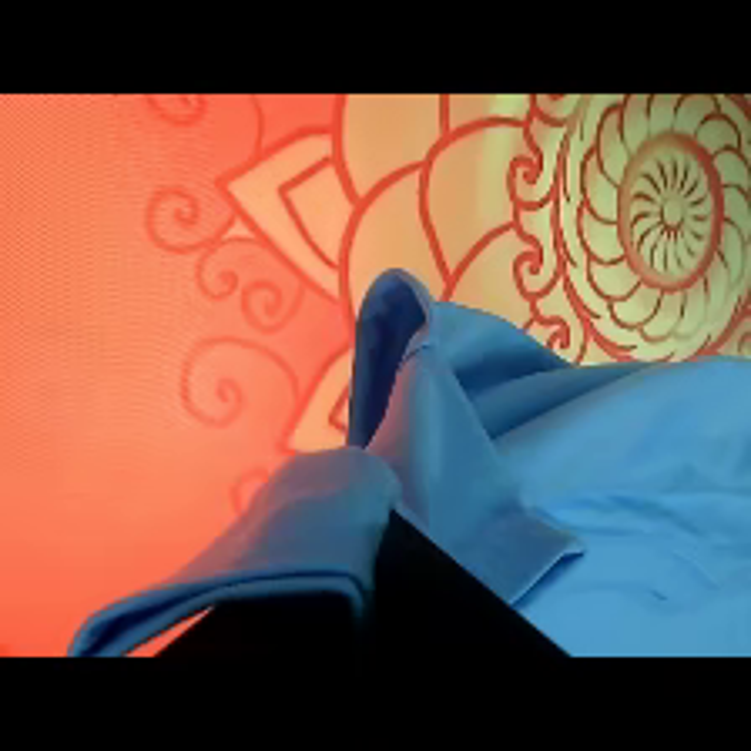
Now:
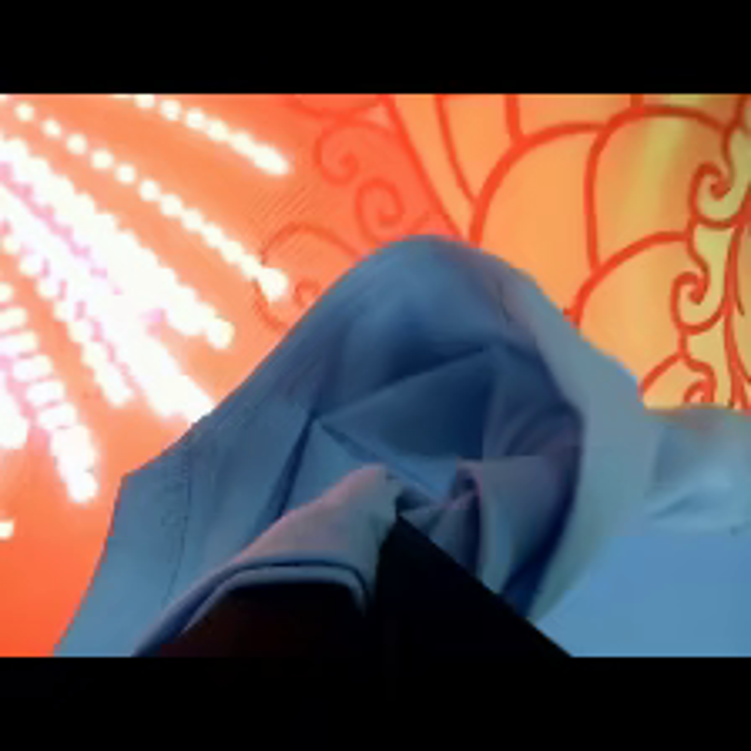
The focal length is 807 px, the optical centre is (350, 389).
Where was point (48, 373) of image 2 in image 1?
out of view
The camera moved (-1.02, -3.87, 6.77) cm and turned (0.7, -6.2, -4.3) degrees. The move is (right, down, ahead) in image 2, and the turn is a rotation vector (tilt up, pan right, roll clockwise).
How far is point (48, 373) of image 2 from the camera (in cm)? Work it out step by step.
Match in image 1: out of view, so can't triangulate
Depth by eye ≈ 24.5 cm
